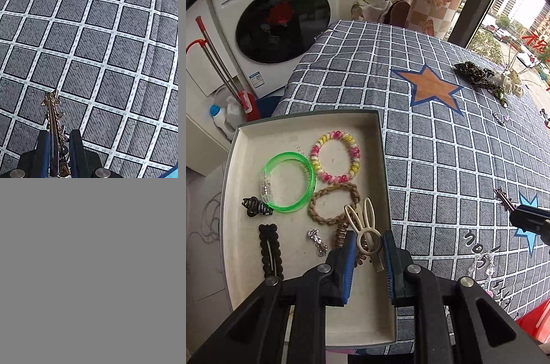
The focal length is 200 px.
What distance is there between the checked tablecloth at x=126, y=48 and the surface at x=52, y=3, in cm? 11.5 cm
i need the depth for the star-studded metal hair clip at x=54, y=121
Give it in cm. 13.7 cm
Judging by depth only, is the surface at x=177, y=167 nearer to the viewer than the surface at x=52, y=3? yes
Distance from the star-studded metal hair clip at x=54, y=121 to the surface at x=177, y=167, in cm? 15.2 cm
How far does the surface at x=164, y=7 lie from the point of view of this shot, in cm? 22.4 cm
